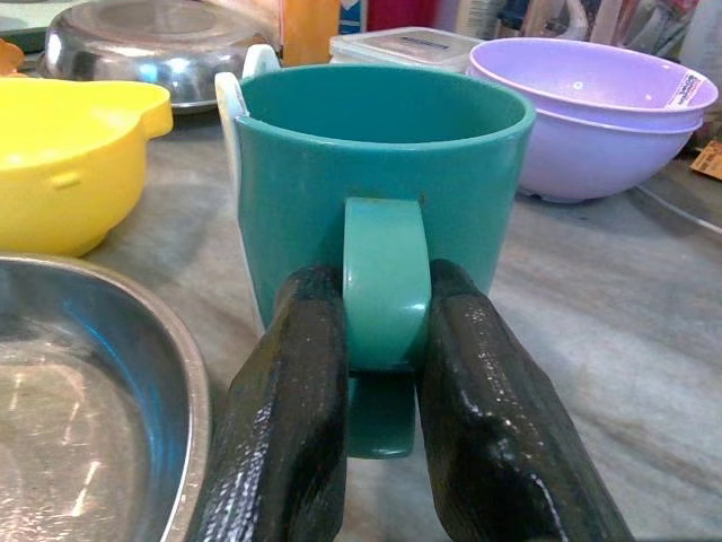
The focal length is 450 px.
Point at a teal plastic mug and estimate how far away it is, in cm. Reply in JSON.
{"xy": [375, 172], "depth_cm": 9.5}
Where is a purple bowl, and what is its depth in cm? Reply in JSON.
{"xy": [578, 79], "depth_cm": 32.9}
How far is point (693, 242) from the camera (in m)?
0.276
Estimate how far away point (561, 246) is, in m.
0.257
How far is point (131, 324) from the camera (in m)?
0.146
